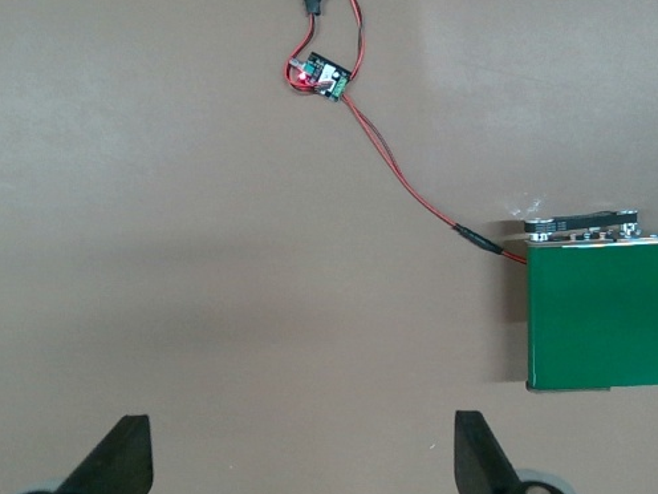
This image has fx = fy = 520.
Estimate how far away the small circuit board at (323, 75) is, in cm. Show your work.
Real size ≈ 4.9 cm
Edge pixels: (303, 65), (344, 87)
Size in pixels = √((344 − 303)² + (87 − 65)²) = 47 px
Depth = focal length × real size / size in pixels = 520 × 4.9 / 47 = 54.2 cm
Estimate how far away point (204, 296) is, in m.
0.60
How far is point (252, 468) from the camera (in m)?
0.63
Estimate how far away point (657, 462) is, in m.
0.60
